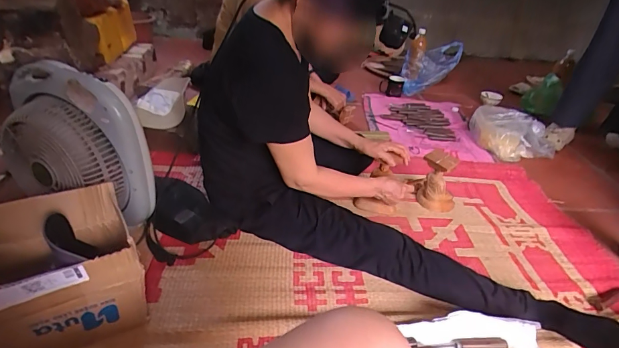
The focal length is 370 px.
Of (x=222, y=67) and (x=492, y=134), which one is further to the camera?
(x=492, y=134)

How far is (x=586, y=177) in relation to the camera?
1.506 m

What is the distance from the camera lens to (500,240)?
3.502ft

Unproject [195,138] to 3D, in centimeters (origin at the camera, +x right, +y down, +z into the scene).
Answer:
(-37.4, -11.5, 122.2)

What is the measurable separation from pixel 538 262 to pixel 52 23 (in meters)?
1.677

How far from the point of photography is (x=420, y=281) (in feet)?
2.777

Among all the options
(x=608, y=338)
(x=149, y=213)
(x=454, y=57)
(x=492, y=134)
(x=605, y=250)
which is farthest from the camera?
(x=454, y=57)

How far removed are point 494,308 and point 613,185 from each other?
1115mm

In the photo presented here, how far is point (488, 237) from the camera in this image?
1.077 metres

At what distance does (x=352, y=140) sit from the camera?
105.5 centimetres

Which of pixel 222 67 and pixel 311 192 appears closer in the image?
pixel 222 67

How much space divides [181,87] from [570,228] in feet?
4.419

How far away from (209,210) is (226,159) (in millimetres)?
174

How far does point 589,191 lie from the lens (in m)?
1.446

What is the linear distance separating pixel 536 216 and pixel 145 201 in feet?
3.814

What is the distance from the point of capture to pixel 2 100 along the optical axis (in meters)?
1.230

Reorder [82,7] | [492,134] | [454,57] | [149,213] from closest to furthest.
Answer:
1. [149,213]
2. [82,7]
3. [492,134]
4. [454,57]

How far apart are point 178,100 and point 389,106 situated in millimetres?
1011

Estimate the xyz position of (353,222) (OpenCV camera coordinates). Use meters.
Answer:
(0.106, 0.117, 0.897)

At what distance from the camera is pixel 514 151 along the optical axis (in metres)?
1.531

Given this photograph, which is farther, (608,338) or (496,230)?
(496,230)

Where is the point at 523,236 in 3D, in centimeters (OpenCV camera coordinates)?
(62.5, 18.3, 108.8)

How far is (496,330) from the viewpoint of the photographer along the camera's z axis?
2.506 ft
